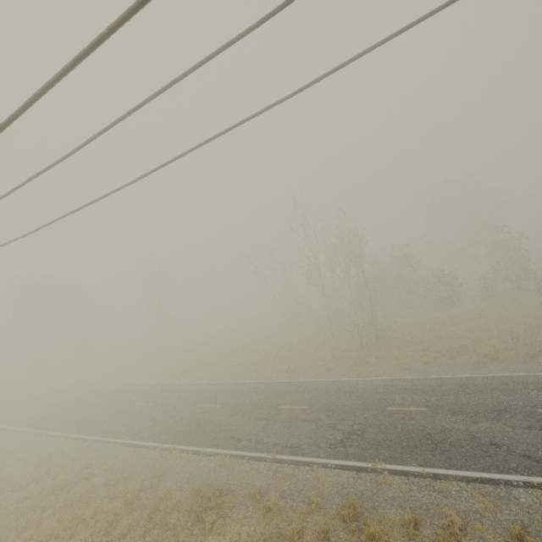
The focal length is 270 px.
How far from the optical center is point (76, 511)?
1100 cm

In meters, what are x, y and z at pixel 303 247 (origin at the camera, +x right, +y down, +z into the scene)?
(3.24, -2.32, 26.95)

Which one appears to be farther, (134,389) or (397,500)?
(134,389)

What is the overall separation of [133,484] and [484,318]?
90.6ft

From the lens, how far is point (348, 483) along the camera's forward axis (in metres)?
9.88

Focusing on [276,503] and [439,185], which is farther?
[439,185]

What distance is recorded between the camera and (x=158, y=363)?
3020cm

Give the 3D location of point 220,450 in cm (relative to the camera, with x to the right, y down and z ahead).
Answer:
(-241, 862, 1298)

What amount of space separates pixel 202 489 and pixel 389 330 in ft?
54.6

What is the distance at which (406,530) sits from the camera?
7.79m

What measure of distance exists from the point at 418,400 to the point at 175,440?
42.0 ft

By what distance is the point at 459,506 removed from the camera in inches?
324

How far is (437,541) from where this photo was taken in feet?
24.1

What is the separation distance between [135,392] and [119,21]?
25.8m

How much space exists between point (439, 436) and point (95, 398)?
25.5 metres

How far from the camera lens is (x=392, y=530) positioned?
7.95m

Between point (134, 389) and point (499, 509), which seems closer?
point (499, 509)

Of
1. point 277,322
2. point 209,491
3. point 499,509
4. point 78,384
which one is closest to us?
point 499,509

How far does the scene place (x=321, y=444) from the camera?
11930mm

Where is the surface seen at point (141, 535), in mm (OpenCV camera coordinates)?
(-4535, 9232, 9453)

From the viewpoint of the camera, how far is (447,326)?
2391 cm

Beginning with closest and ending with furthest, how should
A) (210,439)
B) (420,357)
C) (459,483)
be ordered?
(459,483) → (210,439) → (420,357)
